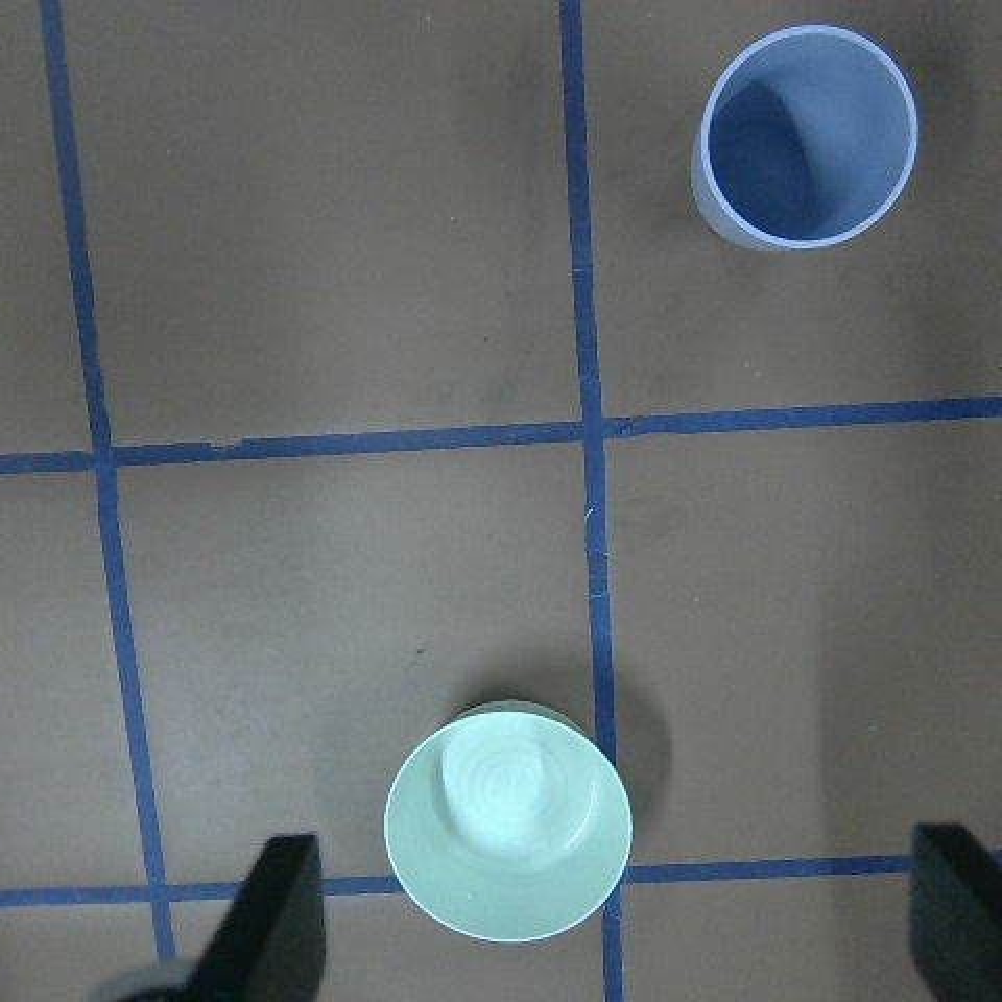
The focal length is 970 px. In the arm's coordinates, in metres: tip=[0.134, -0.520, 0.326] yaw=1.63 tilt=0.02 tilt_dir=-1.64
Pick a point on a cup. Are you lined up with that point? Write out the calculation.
Cup: at (508, 813)
Where the gripper would land: (579, 552)
Error right in the picture: about -0.040 m
Error up in the picture: about -0.139 m
Picture right, in the arm's axes = (cos(yaw), sin(yaw)) = (cos(1.63), sin(1.63)) = (-0.059, 0.998)
Picture up, in the arm's axes = (-sin(yaw), cos(yaw)) = (-0.998, -0.059)
Move = error right * picture right + error up * picture up = -0.040 * (-0.059, 0.998) + (-0.139) * (-0.998, -0.059) = (0.141, -0.032) m
Target = tip + move = (0.134, -0.520) + (0.141, -0.032) = (0.275, -0.552) m
Distance to move = sqrt(0.141^2 + (-0.032)^2) = 0.145 m
Lined up (within 0.02 m)? 0.145 >= 0.02, so no
